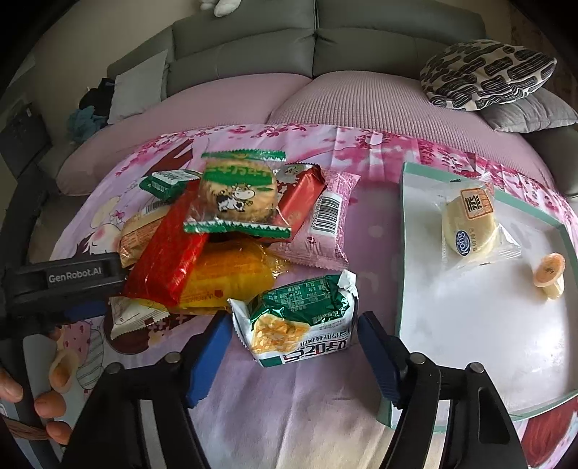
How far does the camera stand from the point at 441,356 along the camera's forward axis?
4.77 inches

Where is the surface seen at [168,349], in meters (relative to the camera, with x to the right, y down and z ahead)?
(-0.102, 0.078, 0.149)

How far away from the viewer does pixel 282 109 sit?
0.417 meters

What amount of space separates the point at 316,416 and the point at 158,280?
0.130 metres

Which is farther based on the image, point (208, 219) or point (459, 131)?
point (459, 131)

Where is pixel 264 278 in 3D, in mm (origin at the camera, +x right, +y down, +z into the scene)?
(-19, 16, 144)

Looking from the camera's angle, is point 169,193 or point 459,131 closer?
point 169,193

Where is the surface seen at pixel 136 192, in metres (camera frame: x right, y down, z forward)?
(-0.229, -0.090, 0.256)

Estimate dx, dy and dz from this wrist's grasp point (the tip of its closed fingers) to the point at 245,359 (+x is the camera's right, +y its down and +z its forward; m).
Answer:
(-0.035, 0.037, 0.013)

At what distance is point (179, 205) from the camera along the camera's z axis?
149mm

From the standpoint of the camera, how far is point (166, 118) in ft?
1.644

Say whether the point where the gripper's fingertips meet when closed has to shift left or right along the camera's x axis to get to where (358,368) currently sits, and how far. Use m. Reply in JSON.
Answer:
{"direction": "right", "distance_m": 0.042}

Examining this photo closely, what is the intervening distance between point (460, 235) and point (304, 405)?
16.6 centimetres

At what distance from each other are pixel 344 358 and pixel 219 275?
0.099m

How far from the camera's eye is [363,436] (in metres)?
0.103

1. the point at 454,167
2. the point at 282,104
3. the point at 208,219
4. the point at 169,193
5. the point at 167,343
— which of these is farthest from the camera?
the point at 282,104

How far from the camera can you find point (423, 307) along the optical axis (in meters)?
0.143

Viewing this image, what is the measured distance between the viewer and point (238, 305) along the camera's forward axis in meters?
0.101

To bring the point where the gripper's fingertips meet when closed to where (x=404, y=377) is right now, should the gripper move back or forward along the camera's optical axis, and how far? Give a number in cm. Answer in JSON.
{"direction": "back", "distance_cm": 6.3}

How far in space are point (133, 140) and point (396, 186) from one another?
0.734 m

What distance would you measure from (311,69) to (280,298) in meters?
0.951

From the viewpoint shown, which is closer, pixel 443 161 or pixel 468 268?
pixel 468 268

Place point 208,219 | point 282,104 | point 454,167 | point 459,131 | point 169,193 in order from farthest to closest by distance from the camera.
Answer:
1. point 282,104
2. point 459,131
3. point 454,167
4. point 169,193
5. point 208,219

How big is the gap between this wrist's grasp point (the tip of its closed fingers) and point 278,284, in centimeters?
4.5

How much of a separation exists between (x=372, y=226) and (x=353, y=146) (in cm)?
14.3

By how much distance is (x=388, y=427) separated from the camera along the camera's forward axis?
10.3 cm

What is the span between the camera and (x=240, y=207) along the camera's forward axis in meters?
0.123
